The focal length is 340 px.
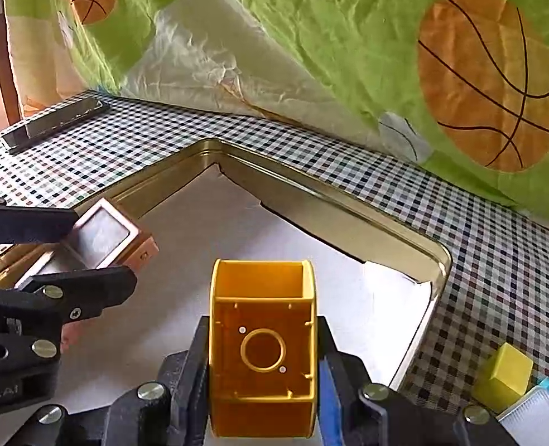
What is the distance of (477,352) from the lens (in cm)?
18.7

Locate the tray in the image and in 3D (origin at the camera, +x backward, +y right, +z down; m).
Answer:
(312, 194), at (-0.238, 0.027, -0.020)

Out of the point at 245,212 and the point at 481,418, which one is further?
the point at 245,212

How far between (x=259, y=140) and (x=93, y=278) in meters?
0.286

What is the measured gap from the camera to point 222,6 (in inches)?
12.80

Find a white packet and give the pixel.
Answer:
[547,440]

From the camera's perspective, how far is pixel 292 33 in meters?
0.309

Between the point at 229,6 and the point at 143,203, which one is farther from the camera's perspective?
the point at 229,6

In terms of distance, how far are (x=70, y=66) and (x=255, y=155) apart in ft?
1.483

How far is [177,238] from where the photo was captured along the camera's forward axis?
8.95 inches

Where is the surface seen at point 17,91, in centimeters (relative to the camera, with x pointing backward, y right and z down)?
(-51.6, -52.0, -27.8)

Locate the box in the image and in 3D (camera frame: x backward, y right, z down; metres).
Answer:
(106,236), at (-0.146, -0.078, 0.006)

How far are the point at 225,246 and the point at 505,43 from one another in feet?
0.943

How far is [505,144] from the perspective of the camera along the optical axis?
262 millimetres

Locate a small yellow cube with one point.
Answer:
(505, 373)

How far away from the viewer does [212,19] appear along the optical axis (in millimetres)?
339

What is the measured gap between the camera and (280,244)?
238 millimetres

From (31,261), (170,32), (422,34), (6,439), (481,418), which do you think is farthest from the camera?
(170,32)

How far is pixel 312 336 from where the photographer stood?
0.097m

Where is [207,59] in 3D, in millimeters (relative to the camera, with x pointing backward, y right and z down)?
(-371, -78, -196)

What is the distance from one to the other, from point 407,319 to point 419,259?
0.123 feet
